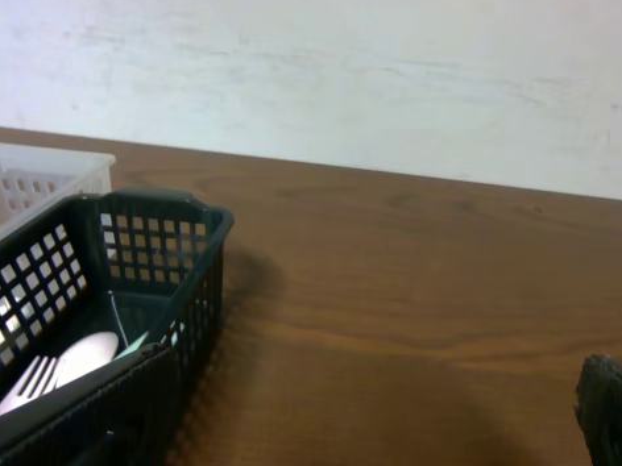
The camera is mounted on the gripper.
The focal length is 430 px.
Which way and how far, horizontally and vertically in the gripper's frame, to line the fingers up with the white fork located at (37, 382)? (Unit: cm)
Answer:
left 21.2 centimetres; down 12.8 centimetres
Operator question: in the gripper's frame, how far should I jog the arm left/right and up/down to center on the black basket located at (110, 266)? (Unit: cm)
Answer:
left 21.2 centimetres; down 9.8 centimetres
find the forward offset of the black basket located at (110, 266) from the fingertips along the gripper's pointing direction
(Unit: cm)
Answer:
about 22.2 centimetres
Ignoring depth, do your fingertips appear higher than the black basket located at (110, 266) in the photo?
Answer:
no
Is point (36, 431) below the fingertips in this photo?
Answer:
yes
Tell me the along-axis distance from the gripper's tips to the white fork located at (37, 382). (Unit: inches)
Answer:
about 5.0 inches
